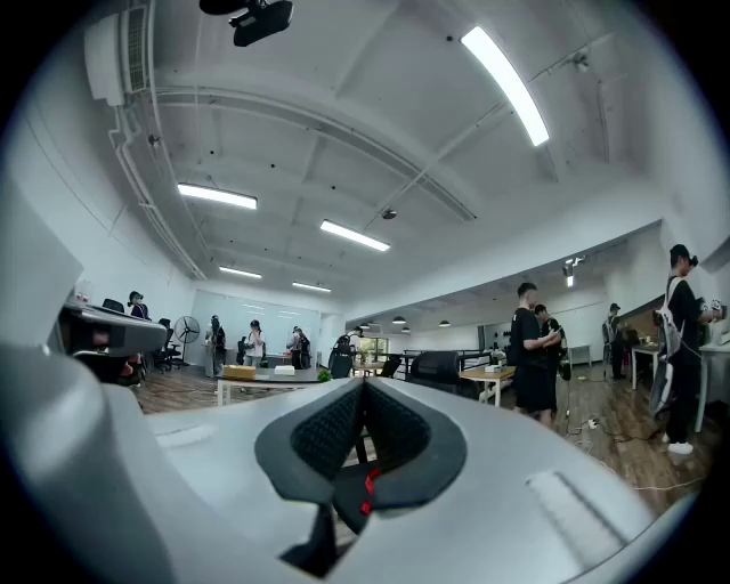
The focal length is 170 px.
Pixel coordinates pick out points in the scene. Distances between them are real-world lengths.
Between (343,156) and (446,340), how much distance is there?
661.2cm

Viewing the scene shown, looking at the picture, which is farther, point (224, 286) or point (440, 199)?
point (224, 286)

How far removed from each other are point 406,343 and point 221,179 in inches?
291.56

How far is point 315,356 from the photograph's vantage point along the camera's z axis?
5.95 meters

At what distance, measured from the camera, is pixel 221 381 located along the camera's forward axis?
4.037ft

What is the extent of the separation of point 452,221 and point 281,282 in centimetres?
569.4

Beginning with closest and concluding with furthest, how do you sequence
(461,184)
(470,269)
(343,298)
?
(461,184) → (470,269) → (343,298)

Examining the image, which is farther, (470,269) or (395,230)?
(395,230)

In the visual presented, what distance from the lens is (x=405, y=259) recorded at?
4.39 metres

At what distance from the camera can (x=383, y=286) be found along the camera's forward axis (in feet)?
16.65

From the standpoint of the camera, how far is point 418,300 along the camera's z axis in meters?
3.76

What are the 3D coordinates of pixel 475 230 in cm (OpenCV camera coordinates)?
(201.0, -111.8, 274.7)

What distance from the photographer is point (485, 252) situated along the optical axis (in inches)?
99.68

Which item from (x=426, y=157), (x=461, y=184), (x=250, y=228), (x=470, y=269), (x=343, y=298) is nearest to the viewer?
(x=426, y=157)

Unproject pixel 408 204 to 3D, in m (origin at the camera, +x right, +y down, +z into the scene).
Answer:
(0.809, -1.617, 2.939)

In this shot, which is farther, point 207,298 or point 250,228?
point 207,298

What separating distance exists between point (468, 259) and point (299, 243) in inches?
160.63

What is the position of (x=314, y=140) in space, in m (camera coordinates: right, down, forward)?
(-0.694, -2.064, 1.855)

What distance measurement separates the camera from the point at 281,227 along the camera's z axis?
12.424 ft

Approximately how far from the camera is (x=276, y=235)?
13.425 feet

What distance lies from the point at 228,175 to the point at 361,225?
2.79 metres

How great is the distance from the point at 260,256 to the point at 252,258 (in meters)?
0.61

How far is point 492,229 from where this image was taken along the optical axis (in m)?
2.44
